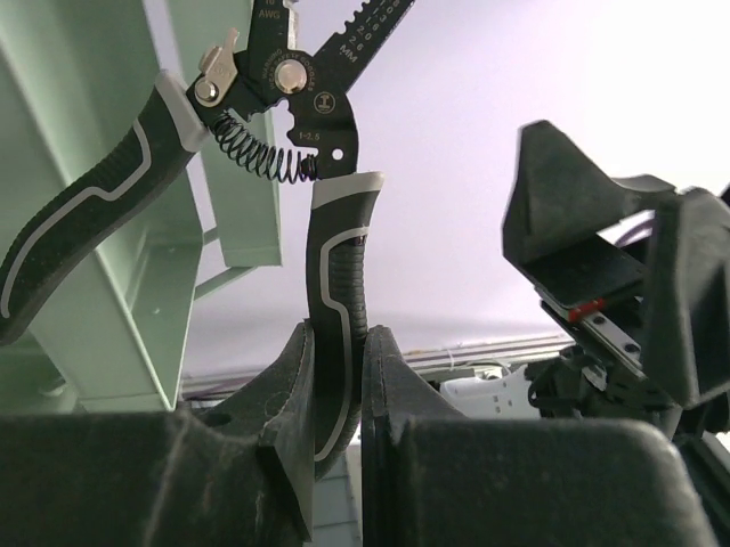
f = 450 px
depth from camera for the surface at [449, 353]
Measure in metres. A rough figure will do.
0.83 m
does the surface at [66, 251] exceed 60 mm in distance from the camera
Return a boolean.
true
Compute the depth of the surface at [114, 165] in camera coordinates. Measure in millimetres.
131 mm
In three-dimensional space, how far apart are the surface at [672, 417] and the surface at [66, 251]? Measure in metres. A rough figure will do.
0.31 m
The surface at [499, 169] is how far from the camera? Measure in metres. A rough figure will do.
0.65 m
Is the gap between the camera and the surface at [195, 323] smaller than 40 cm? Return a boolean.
false
